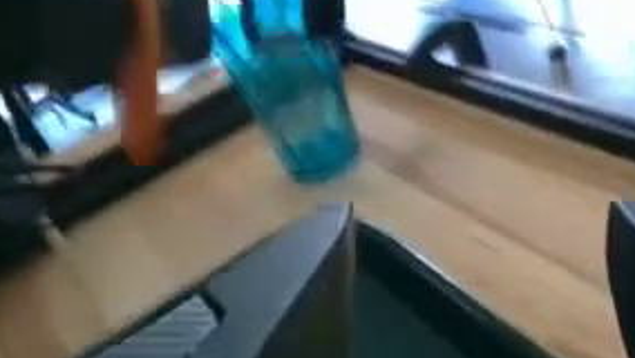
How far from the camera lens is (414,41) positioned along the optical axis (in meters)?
0.648

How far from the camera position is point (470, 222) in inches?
18.00

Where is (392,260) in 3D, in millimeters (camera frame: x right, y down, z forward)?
(45, 47, 427)

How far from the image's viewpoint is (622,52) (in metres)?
2.311

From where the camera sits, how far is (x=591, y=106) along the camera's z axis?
1.600 ft

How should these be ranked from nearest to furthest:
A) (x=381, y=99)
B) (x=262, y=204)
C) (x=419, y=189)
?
(x=419, y=189) → (x=262, y=204) → (x=381, y=99)

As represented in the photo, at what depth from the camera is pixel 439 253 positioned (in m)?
0.445

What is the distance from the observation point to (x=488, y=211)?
0.459 meters

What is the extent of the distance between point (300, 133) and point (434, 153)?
0.333 ft

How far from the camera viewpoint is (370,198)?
1.718 ft

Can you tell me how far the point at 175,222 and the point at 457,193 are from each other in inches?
9.10

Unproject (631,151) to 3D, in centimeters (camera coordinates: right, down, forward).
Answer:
(20.1, -1.7, 44.3)

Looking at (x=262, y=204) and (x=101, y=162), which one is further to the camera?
(x=101, y=162)

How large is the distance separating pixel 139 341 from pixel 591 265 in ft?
1.183

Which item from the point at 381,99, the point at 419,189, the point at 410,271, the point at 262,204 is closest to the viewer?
the point at 410,271

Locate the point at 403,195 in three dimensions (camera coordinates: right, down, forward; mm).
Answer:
(61, 11, 508)

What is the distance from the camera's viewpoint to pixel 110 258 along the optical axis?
584 millimetres

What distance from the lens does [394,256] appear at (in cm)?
42.7

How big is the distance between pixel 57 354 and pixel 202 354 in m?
0.477

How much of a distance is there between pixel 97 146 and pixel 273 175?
0.673 ft

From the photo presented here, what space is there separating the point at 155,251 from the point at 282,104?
147 millimetres

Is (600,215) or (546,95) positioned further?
(546,95)
